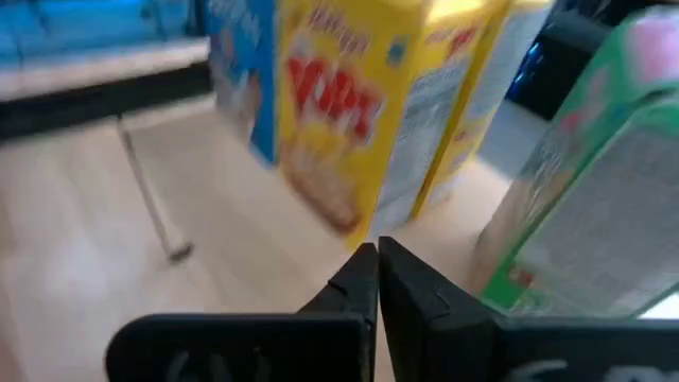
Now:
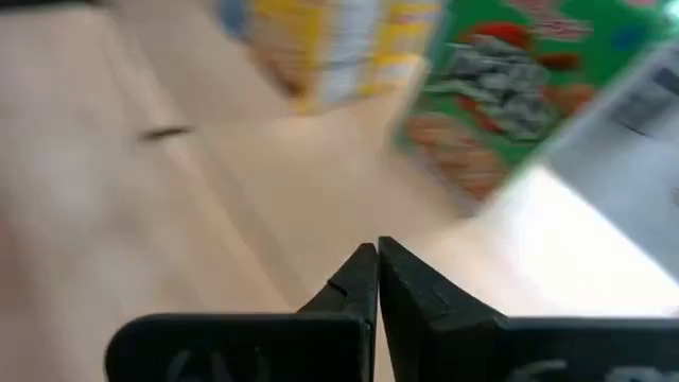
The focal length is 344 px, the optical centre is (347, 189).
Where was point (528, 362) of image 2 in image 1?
on the gripper
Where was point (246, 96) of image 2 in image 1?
[286, 235]
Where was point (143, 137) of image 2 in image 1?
[168, 258]
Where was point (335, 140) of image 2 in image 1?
hidden
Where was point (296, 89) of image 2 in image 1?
[346, 225]
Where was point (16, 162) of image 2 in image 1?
[34, 304]
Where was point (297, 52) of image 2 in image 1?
[345, 190]
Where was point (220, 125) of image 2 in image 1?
[259, 280]
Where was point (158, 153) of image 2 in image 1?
[184, 275]
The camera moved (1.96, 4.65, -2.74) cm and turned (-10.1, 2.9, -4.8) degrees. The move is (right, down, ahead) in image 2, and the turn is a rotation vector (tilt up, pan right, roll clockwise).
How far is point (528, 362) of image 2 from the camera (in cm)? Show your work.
Match in image 1: it moves with the camera, so can't triangulate
Estimated depth ~ 3.5 cm
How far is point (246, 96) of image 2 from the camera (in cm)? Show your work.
Match in image 1: (286, 235)
Lens distortion: small
With the camera's turn undone = (286, 235) rotated by (10.1, -2.9, 4.8) degrees = (267, 168)
Parallax in y = 168 - 96 = 72 px
Pixels from centre = 168 - 189 = -21 px
Depth = (focal length * move down - pixels from centre * move ahead) / parallax = (344 * 4.65 - (-21) * (-2.74)) / 72 = (1599.6 - 57.54) / 72 = 1542.06 / 72 = 21.4 cm
